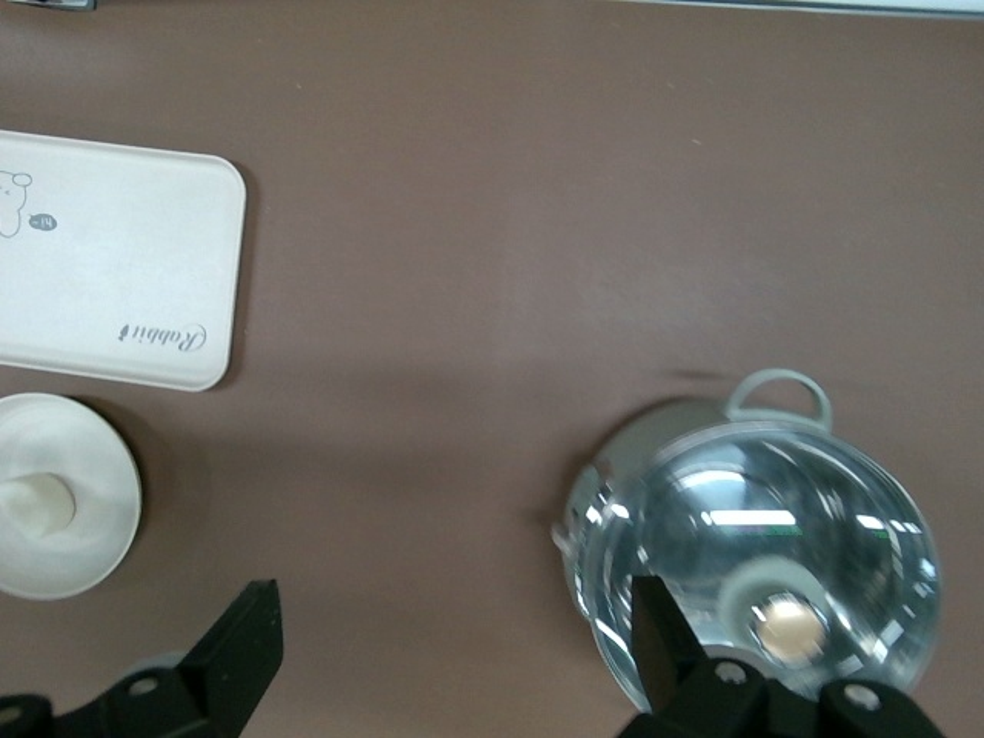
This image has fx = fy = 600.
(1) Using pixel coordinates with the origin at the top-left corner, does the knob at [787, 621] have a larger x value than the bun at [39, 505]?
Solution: yes
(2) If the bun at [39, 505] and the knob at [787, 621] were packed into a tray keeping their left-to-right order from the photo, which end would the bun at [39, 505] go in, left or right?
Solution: left
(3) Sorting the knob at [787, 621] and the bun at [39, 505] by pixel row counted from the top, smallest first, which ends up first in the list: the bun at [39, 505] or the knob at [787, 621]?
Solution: the bun
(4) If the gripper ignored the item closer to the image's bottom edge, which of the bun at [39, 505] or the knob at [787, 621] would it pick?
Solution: the bun
